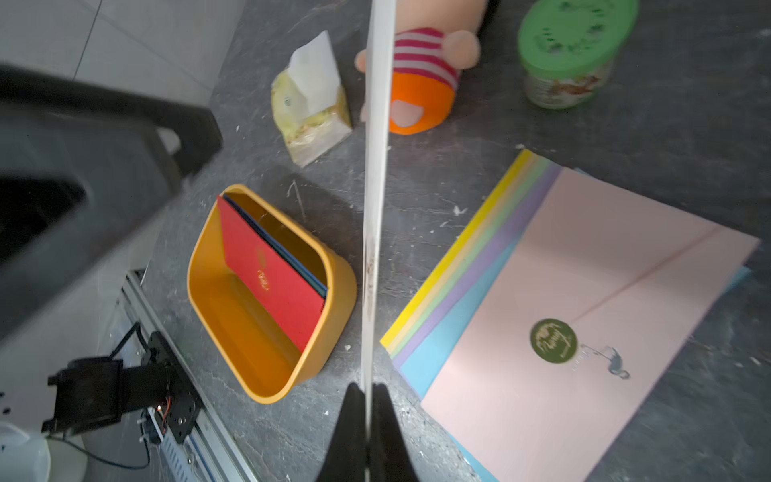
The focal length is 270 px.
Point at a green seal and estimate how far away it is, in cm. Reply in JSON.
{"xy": [552, 335], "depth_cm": 21.1}
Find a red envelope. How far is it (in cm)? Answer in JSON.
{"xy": [277, 285], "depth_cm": 30.2}
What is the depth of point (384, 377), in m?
0.273
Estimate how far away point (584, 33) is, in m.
0.190
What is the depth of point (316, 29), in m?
0.422
